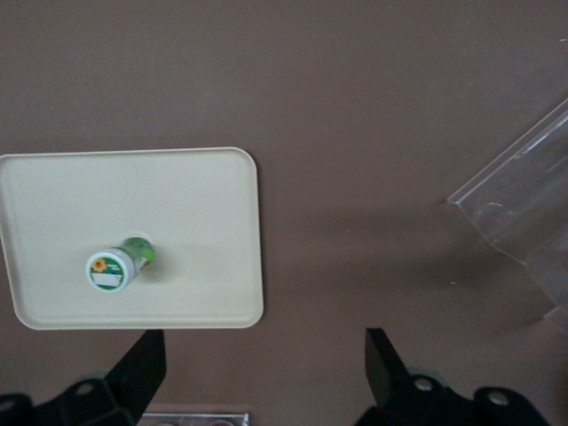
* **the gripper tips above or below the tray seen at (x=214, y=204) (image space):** Below.
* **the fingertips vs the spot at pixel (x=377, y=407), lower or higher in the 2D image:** Higher.
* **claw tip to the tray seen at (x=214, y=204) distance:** 35 cm.
